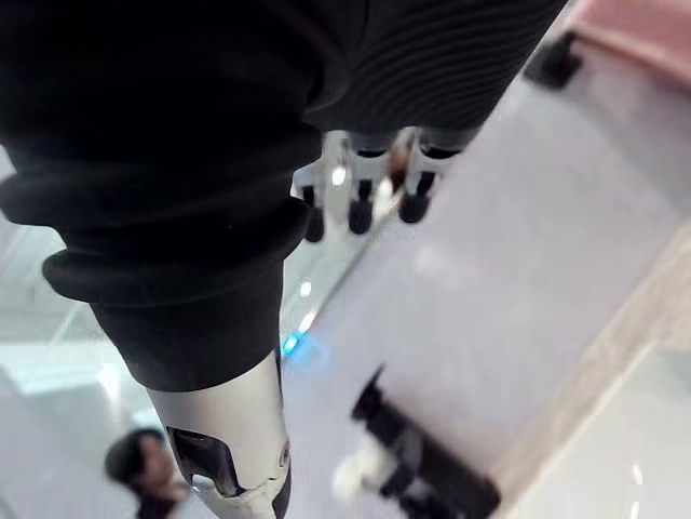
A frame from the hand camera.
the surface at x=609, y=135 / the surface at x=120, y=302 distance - 56 cm
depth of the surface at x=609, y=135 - 42 cm
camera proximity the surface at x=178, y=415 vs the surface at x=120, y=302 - the surface at x=120, y=302
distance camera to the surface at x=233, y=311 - 7 cm
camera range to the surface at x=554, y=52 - 43 cm
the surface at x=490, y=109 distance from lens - 9 cm
